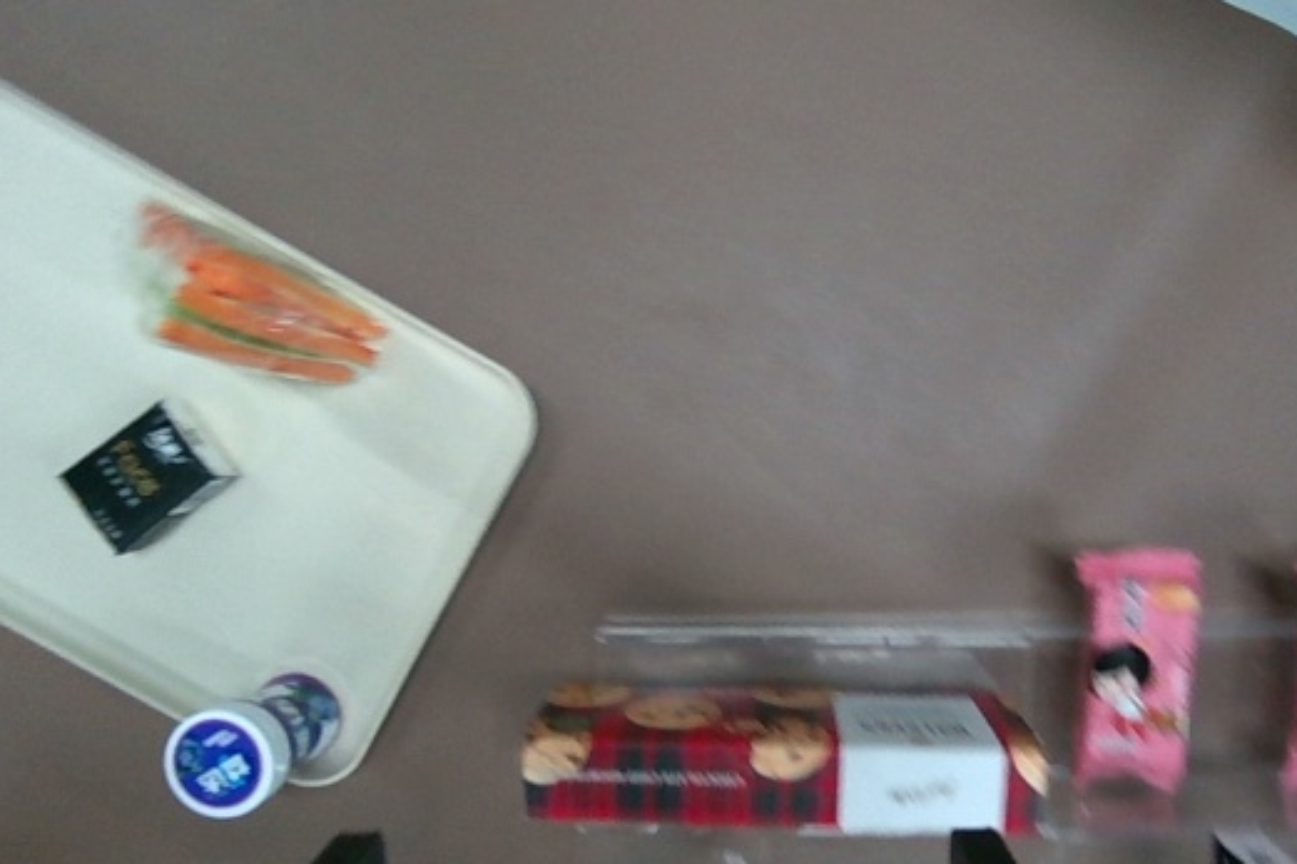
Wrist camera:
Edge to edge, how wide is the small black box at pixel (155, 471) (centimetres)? about 7.4 cm
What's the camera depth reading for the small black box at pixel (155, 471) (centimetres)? about 51.8 cm
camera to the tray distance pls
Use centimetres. about 54.4 cm
